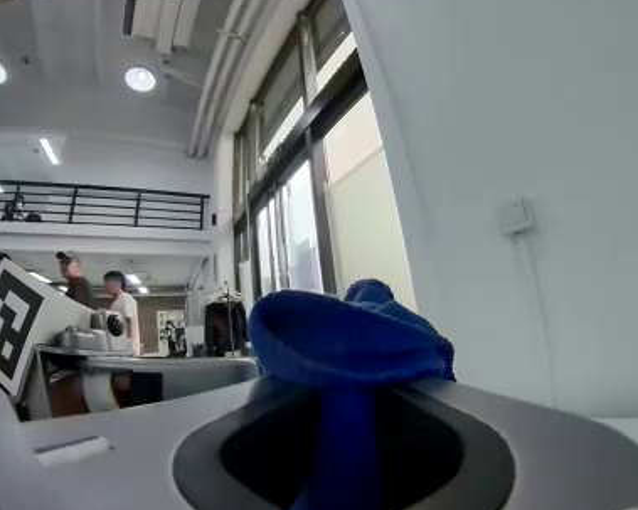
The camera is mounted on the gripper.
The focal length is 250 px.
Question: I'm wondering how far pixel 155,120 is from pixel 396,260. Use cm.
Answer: approximately 537.2 cm

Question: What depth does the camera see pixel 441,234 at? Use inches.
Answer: approximately 28.9 in

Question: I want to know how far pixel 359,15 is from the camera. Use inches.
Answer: approximately 41.8 in

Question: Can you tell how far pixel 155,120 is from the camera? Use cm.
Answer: approximately 424.9 cm

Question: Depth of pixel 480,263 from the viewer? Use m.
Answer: approximately 0.628 m

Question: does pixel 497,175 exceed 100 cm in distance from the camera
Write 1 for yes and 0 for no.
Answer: 0

